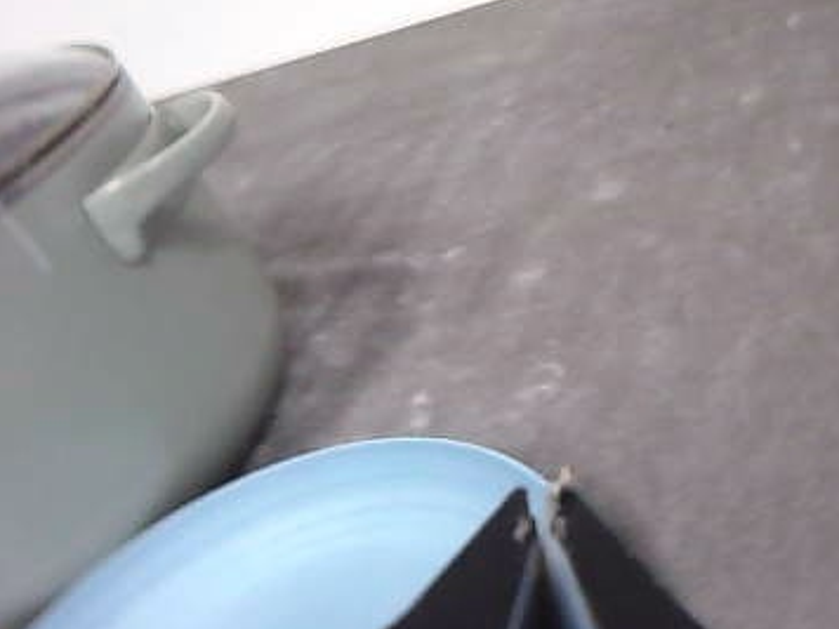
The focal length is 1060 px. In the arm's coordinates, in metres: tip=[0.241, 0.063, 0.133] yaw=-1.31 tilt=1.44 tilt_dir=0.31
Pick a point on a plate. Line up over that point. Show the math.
Plate: pixel (239, 620)
Where the gripper would land: below the image
Error right in the image ≈ -0.139 m
Error up in the image ≈ 0.133 m
Image right, in the arm's axes = (cos(yaw), sin(yaw)) = (cos(-1.31), sin(-1.31)) = (0.258, -0.966)
Image up, in the arm's axes = (-sin(yaw), cos(yaw)) = (0.966, 0.258)
Move = error right · image right + error up · image up = -0.139 · (0.258, -0.966) + 0.133 · (0.966, 0.258) = (0.093, 0.169) m
Goal = tip + move = (0.241, 0.063) + (0.093, 0.169) = (0.334, 0.232) m
Length of the move = √(0.093² + 0.169²) = 0.193 m
Lined up already (within 0.02 m)? 0.193 ≥ 0.02, so no
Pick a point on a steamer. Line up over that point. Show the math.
Steamer: pixel (8, 382)
Where the gripper would land: below the image
Error right in the image ≈ -0.175 m
Error up in the image ≈ 0.158 m
Image right, in the arm's axes = (cos(yaw), sin(yaw)) = (cos(-1.31), sin(-1.31)) = (0.258, -0.966)
Image up, in the arm's axes = (-sin(yaw), cos(yaw)) = (0.966, 0.258)
Move = error right · image right + error up · image up = -0.175 · (0.258, -0.966) + 0.158 · (0.966, 0.258) = (0.107, 0.210) m
Goal = tip + move = (0.241, 0.063) + (0.107, 0.210) = (0.348, 0.273) m
Length of the move = √(0.107² + 0.210²) = 0.236 m
Lined up already (within 0.02 m)? 0.236 ≥ 0.02, so no
